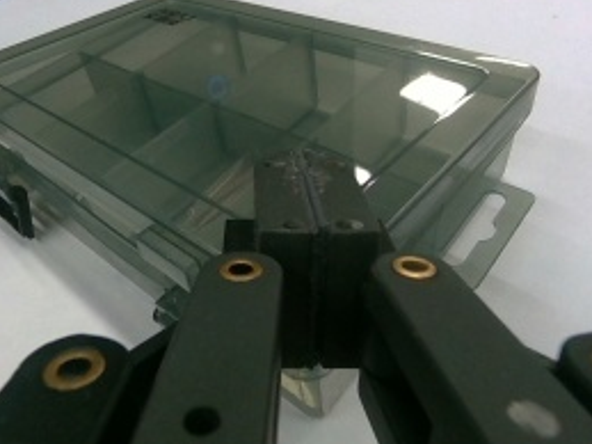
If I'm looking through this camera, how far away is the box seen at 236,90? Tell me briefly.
The estimated depth of the box seen at 236,90 from the camera is 20.0 centimetres.
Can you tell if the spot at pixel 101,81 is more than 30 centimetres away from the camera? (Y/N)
N
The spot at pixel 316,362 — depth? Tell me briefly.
The spot at pixel 316,362 has a depth from the camera of 9.4 centimetres.
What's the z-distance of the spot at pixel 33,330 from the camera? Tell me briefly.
The z-distance from the camera to the spot at pixel 33,330 is 17.5 centimetres.
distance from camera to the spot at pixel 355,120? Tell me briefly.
From where the picture was taken, the spot at pixel 355,120 is about 18.6 centimetres away.
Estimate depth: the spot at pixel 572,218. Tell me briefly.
Relative to the camera, the spot at pixel 572,218 sits at a depth of 18.8 centimetres.
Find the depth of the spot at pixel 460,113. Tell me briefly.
The distance between the lens and the spot at pixel 460,113 is 17.1 centimetres.
